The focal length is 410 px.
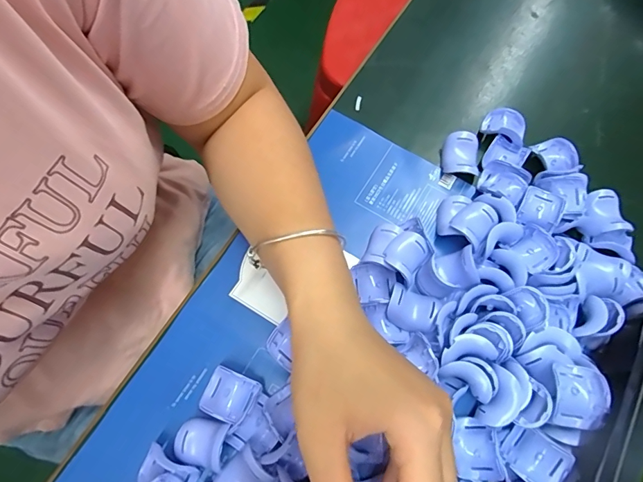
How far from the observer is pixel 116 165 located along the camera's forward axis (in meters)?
0.226

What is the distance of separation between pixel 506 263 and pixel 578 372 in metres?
0.086

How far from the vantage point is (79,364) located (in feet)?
1.198

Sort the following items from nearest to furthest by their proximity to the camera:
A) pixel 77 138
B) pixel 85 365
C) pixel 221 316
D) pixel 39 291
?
pixel 77 138
pixel 39 291
pixel 221 316
pixel 85 365

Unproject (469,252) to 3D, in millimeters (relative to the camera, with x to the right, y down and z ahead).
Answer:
(110, 8, 305)

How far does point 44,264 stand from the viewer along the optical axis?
211 mm

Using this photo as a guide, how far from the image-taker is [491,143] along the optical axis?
0.358 m

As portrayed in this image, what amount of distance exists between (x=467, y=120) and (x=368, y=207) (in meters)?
0.130

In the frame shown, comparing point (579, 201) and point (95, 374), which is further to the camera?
point (95, 374)

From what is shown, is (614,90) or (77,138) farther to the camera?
(614,90)

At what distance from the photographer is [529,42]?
0.405 m

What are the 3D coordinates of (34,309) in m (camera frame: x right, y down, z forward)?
(-0.156, 0.037, 0.229)

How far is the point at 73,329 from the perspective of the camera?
0.353 metres

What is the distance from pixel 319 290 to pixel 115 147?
135 mm

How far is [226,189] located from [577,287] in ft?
0.875

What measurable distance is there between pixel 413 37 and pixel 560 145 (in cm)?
17.3

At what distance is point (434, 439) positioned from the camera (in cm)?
17.8

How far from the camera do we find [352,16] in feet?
2.633

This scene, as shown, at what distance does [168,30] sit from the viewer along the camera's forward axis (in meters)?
0.225

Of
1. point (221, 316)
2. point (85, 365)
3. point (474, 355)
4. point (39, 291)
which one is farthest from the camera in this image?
point (85, 365)

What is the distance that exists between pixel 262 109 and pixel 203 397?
0.212 m

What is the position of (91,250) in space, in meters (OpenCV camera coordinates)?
(-0.125, 0.005, 0.230)

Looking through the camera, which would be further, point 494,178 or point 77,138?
point 494,178
